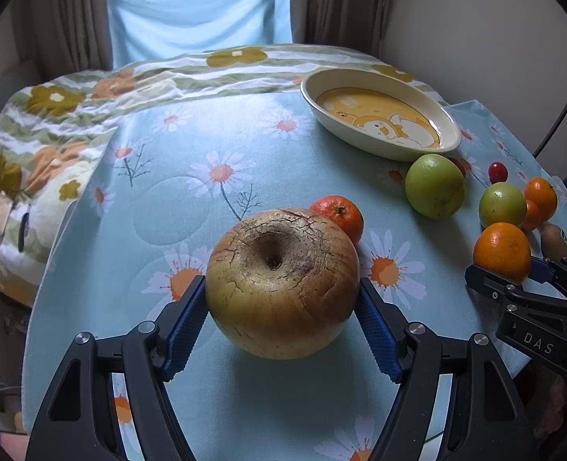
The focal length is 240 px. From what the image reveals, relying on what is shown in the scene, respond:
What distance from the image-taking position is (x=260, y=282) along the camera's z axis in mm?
86

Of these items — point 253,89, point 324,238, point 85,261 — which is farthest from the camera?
point 253,89

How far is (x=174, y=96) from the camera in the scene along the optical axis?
0.66m

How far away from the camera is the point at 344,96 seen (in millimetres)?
281

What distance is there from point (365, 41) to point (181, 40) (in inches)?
44.59

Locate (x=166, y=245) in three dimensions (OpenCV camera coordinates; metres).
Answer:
(-0.085, 0.012, 0.161)

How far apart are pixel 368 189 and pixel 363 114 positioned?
124 mm

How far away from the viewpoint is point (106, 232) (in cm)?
16.2

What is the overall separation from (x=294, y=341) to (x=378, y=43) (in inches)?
64.82

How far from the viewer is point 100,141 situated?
54.6 cm

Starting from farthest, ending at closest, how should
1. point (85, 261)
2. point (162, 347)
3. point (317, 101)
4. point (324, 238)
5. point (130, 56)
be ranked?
point (130, 56) > point (317, 101) > point (85, 261) > point (324, 238) > point (162, 347)

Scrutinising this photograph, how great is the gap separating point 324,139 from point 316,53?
96.7cm

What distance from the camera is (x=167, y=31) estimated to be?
91.3 cm

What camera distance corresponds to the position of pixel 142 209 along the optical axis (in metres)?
0.18

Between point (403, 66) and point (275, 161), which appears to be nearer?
point (275, 161)

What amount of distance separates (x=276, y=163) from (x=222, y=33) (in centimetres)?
142.5

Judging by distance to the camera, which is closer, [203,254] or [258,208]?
[203,254]

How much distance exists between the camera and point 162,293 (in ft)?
0.46

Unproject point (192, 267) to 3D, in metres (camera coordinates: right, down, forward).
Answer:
(-0.061, 0.025, 0.152)

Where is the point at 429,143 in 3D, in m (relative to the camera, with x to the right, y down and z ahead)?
(0.173, -0.100, 0.234)

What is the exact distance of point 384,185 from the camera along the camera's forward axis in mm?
200

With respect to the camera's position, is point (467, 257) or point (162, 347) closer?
point (162, 347)

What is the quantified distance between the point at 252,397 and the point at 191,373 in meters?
0.04
